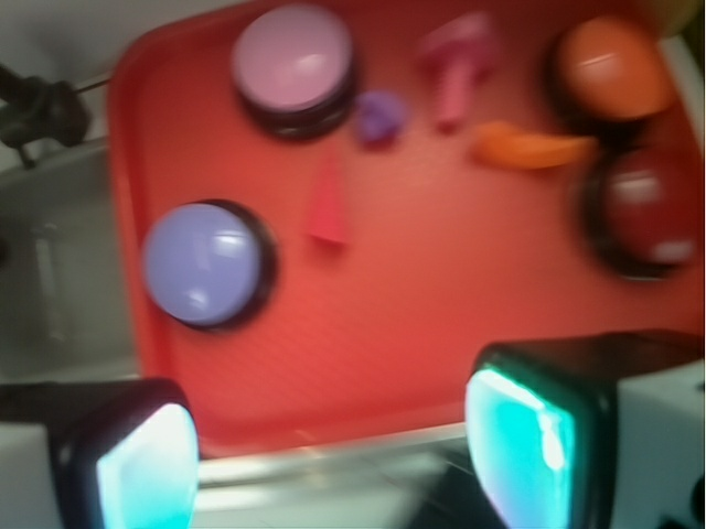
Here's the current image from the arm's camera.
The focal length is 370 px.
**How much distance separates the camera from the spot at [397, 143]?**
24.1 cm.

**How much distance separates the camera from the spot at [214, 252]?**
21.7 cm.

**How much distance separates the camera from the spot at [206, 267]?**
21.6 cm.

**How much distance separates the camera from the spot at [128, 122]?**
26.0 cm.

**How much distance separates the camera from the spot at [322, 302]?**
23.9 cm.

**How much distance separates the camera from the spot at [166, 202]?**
25.7 cm.

